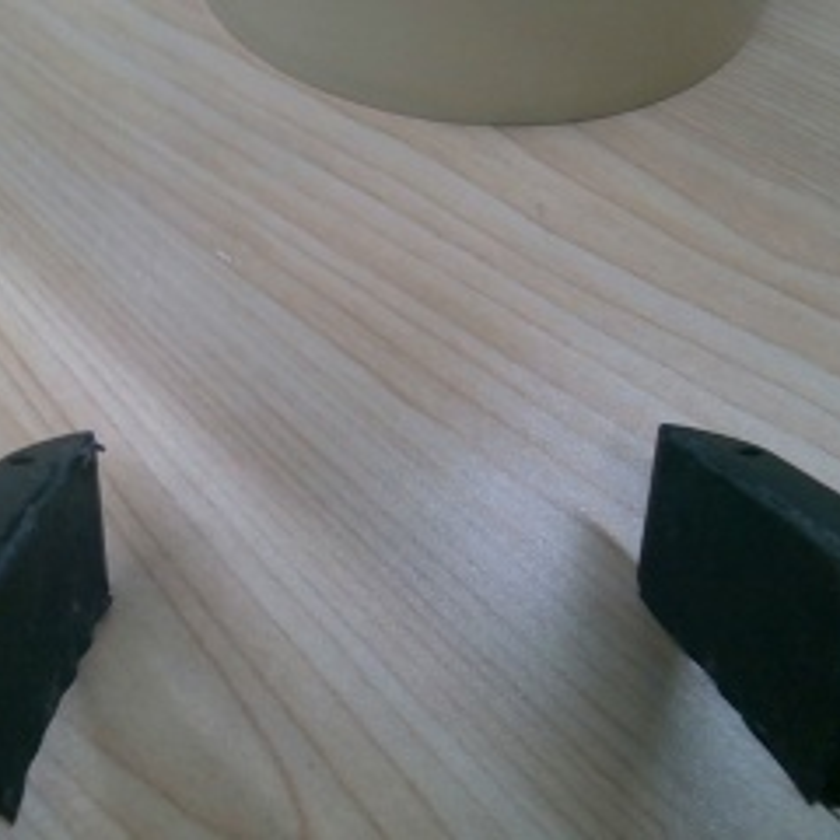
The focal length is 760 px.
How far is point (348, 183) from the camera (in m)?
0.142
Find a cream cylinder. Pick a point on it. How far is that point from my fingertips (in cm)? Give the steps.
Where the fingertips would meet: pixel (370, 463), depth ≈ 11.2 cm
Cream cylinder: pixel (505, 61), depth ≈ 13.8 cm
Ahead = object depth - fingertip depth = 13.8 - 11.2 = 2.6 cm
Right of the fingertips ≈ 2.7 cm
Down from the fingertips ≈ -7.2 cm
Total distance = sqrt(ahead^2 + right^2 + down^2) = sqrt(2.6^2 + 2.7^2 + (-7.2)^2) = 8.1 cm
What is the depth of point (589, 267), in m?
0.132
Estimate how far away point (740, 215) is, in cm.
13.8
